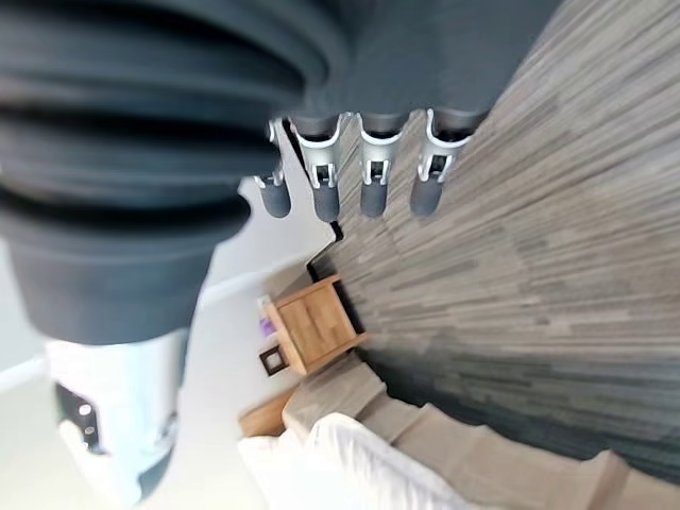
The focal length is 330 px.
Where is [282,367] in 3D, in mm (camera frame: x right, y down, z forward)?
(-202, 462, 1615)

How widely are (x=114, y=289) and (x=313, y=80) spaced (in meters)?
0.056

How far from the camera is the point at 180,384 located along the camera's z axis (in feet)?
0.315

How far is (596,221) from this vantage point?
2.080ft

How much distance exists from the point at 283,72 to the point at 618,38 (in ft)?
2.335

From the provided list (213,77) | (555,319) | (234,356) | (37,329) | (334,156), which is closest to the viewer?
(213,77)

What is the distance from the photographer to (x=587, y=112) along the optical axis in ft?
1.926

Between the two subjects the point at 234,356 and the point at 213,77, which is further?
the point at 234,356

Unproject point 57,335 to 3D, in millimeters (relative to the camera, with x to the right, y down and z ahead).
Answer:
(-56, 14, 71)

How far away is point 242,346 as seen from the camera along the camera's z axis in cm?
158.3

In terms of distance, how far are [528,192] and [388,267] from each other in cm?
56.9

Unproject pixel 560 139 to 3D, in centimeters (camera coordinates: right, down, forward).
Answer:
(44.8, -24.9, 63.8)

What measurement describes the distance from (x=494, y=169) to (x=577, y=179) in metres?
0.171

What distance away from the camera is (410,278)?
1.147m

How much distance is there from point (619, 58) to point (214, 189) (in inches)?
28.49

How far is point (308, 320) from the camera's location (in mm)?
1500

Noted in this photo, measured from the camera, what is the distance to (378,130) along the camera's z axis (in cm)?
12.0

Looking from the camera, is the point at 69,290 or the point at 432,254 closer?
the point at 69,290

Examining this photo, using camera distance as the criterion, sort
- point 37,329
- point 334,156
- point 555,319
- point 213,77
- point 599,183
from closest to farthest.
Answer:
point 213,77 → point 37,329 → point 334,156 → point 599,183 → point 555,319

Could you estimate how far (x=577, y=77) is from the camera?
581mm

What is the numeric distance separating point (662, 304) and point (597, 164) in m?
0.272

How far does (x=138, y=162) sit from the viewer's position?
0.052 meters

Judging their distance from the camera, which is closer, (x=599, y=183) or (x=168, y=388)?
(x=168, y=388)
